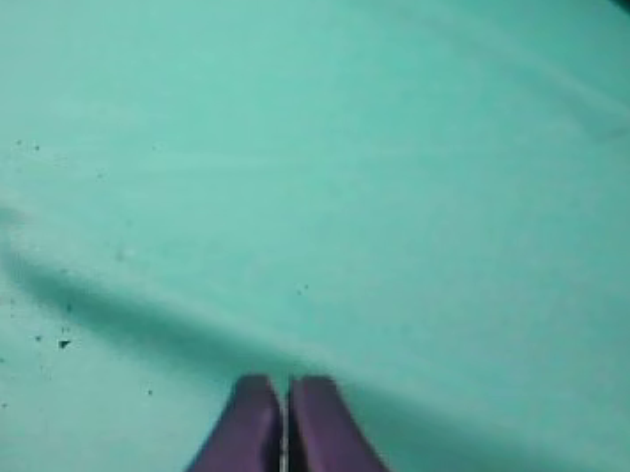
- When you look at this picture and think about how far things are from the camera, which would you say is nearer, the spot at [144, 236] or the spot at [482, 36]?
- That's the spot at [144, 236].
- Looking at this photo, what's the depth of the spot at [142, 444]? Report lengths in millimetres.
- 266 mm.
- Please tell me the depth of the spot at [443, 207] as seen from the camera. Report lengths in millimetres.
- Somewhere near 336 mm.
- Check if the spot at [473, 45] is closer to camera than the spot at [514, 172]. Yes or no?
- no
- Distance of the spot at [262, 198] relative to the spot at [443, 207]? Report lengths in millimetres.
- Roughly 71 mm in a straight line.
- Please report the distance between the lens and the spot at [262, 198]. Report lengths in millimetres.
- Roughly 344 mm.
